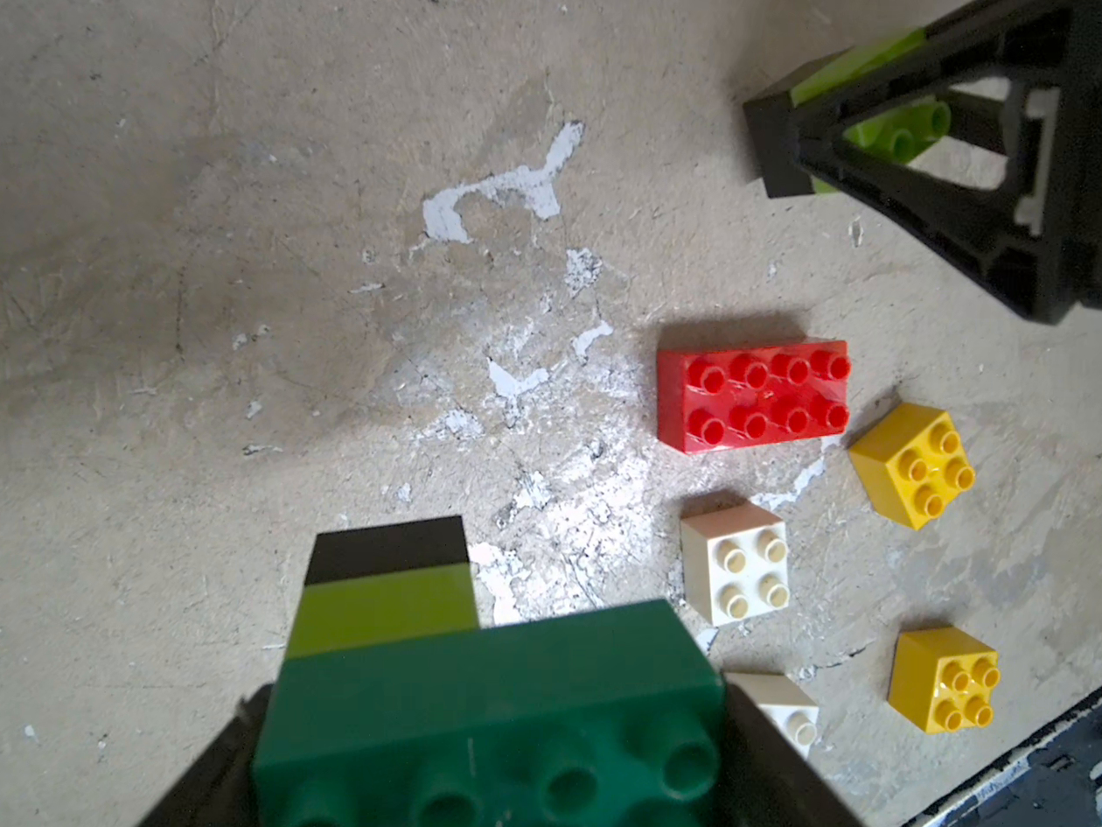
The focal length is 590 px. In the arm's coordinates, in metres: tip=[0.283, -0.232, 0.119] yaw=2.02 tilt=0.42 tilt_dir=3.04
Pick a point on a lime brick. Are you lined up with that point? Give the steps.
Lime brick: at (383, 621)
Where the gripper would land: (506, 719)
Gap right in the image ~ -0.019 m
Gap up in the image ~ 0.014 m
Image right, in the arm's axes = (cos(yaw), sin(yaw)) = (cos(2.02), sin(2.02)) = (-0.434, 0.901)
Image up, in the arm's axes = (-sin(yaw), cos(yaw)) = (-0.901, -0.434)
Move = gap right * image right + gap up * image up = -0.019 * (-0.434, 0.901) + 0.014 * (-0.901, -0.434) = (-0.004, -0.023) m
New position = tip + move = (0.283, -0.232) + (-0.004, -0.023) = (0.279, -0.255) m
Length of the move = sqrt((-0.004)**2 + (-0.023)**2) = 0.023 m
Lined up (within 0.02 m)? 0.023 >= 0.02, so no
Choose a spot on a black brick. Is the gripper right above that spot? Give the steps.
Black brick: at (387, 551)
Where the gripper would land: (506, 719)
Gap right in the image ~ -0.018 m
Gap up in the image ~ 0.016 m
Image right, in the arm's axes = (cos(yaw), sin(yaw)) = (cos(2.02), sin(2.02)) = (-0.434, 0.901)
Image up, in the arm's axes = (-sin(yaw), cos(yaw)) = (-0.901, -0.434)
Move = gap right * image right + gap up * image up = -0.018 * (-0.434, 0.901) + 0.016 * (-0.901, -0.434) = (-0.007, -0.023) m
New position = tip + move = (0.283, -0.232) + (-0.007, -0.023) = (0.276, -0.255) m
Length of the move = sqrt((-0.007)**2 + (-0.023)**2) = 0.024 m
Lined up (within 0.02 m)? 0.024 >= 0.02, so no
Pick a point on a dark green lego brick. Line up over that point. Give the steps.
Dark green lego brick: at (484, 690)
Where the gripper would land: (506, 719)
Gap right in the image ~ -0.006 m
Gap up in the image ~ 0.013 m
Image right, in the arm's axes = (cos(yaw), sin(yaw)) = (cos(2.02), sin(2.02)) = (-0.434, 0.901)
Image up, in the arm's axes = (-sin(yaw), cos(yaw)) = (-0.901, -0.434)
Move = gap right * image right + gap up * image up = -0.006 * (-0.434, 0.901) + 0.013 * (-0.901, -0.434) = (-0.009, -0.011) m
New position = tip + move = (0.283, -0.232) + (-0.009, -0.011) = (0.274, -0.243) m
Length of the move = sqrt((-0.009)**2 + (-0.011)**2) = 0.014 m
Lined up to begin with (within 0.02 m)? 0.014 < 0.02, so yes
